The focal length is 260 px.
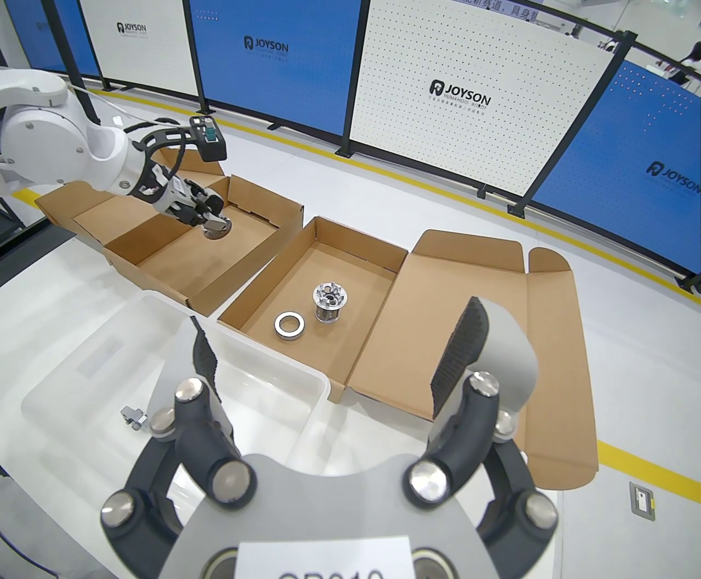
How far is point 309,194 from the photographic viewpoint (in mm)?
1463

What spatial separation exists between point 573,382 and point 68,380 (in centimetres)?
61.0

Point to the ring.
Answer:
[289, 324]

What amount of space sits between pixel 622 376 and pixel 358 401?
4.428ft

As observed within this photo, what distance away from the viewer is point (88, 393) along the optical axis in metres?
0.355

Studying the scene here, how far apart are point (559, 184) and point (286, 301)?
179.8cm

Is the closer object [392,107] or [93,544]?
[93,544]

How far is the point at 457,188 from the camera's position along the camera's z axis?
1.724 m

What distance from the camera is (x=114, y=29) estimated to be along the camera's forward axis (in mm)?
1841

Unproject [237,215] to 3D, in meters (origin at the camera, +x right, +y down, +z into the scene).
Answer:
(-0.245, -0.188, 0.621)

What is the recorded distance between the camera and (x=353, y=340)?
0.451 meters

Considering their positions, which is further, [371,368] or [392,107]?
[392,107]

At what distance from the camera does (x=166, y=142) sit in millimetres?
343

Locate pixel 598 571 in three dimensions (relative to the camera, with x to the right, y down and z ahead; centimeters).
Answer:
(77.1, 80.9, 68.7)

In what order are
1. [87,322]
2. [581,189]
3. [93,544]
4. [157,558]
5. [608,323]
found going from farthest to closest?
[581,189] > [608,323] > [87,322] > [93,544] > [157,558]

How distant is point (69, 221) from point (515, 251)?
2.557 feet

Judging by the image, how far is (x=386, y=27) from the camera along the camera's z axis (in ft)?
4.220

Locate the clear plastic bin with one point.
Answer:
(165, 313)

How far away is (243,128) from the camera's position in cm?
192.8
